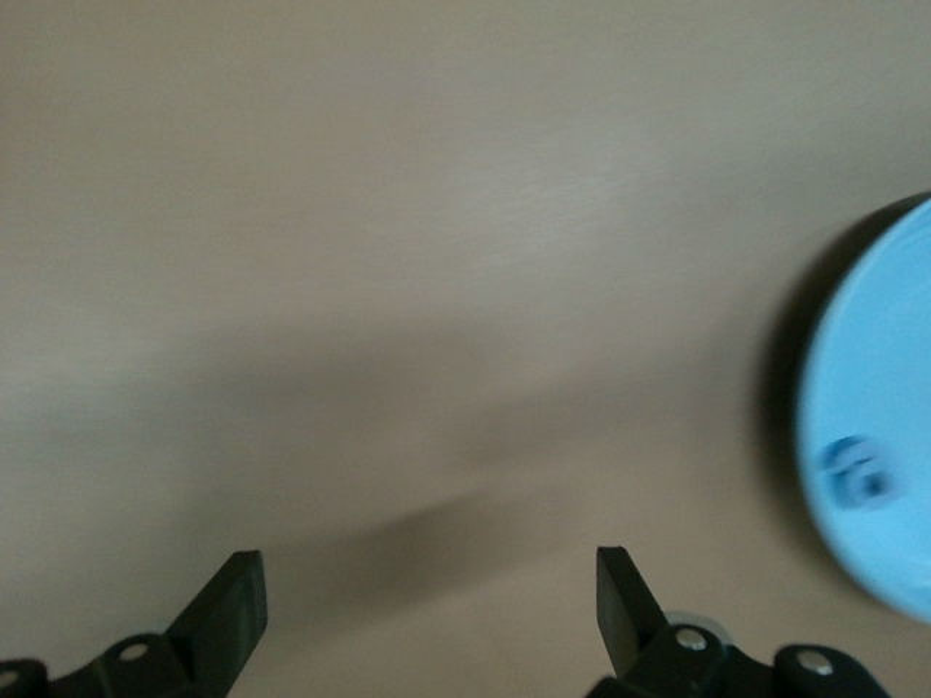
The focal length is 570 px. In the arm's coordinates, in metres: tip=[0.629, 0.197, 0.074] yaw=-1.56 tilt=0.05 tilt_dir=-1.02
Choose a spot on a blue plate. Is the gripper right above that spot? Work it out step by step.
Blue plate: pixel (864, 378)
Where the gripper would land: (434, 473)
Error right in the image ≈ 0.189 m
Error up in the image ≈ 0.036 m
Image right, in the arm's axes = (cos(yaw), sin(yaw)) = (cos(-1.56), sin(-1.56)) = (0.011, -1.000)
Image up, in the arm's axes = (-sin(yaw), cos(yaw)) = (1.000, 0.011)
Move = error right × image right + error up × image up = 0.189 × (0.011, -1.000) + 0.036 × (1.000, 0.011) = (0.038, -0.189) m
New position = tip + move = (0.629, 0.197) + (0.038, -0.189) = (0.667, 0.008) m
Length of the move = √(0.038² + (-0.189)²) = 0.193 m
Lined up (within 0.02 m)? 0.193 ≥ 0.02, so no
